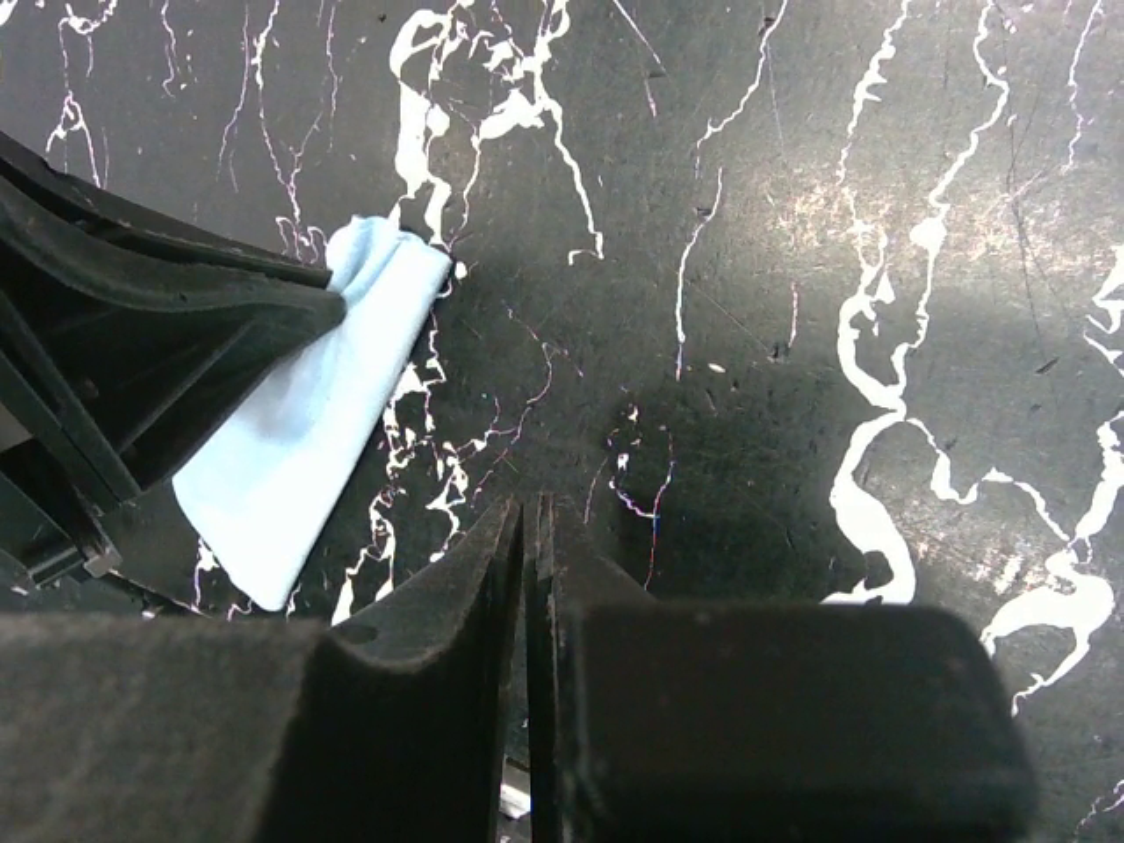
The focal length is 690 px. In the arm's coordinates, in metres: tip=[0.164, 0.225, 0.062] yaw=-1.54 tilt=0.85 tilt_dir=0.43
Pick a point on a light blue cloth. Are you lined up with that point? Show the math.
Light blue cloth: pixel (259, 490)
Spot straight below the gripper: (602, 469)
Gap right in the picture ≈ -0.120 m
Gap up in the picture ≈ -0.014 m
Picture right, in the arm's axes = (cos(yaw), sin(yaw)) = (cos(-1.54), sin(-1.54)) = (0.031, -1.000)
Picture up, in the arm's axes = (-sin(yaw), cos(yaw)) = (1.000, 0.031)
Move = gap right × picture right + gap up × picture up = -0.120 × (0.031, -1.000) + (-0.014) × (1.000, 0.031) = (-0.018, 0.120) m
Goal = tip + move = (0.164, 0.225) + (-0.018, 0.120) = (0.146, 0.345) m
Distance to move = √((-0.018)² + 0.120²) = 0.121 m
Lined up (within 0.02 m)? 0.121 ≥ 0.02, so no
